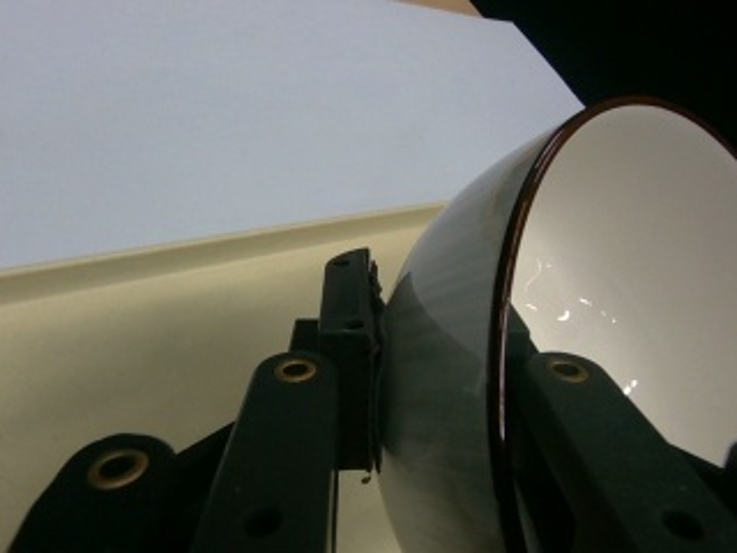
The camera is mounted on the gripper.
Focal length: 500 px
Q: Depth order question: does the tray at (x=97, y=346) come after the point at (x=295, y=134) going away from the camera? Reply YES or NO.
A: NO.
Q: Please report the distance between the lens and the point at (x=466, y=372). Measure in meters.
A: I'd say 0.077 meters.
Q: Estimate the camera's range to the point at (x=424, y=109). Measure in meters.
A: The point at (x=424, y=109) sits about 0.381 meters away.
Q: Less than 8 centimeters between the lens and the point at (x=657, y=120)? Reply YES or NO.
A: NO.
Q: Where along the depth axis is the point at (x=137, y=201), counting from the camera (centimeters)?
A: Estimated at 21.9 centimeters.
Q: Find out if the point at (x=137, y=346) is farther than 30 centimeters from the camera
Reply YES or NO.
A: NO.
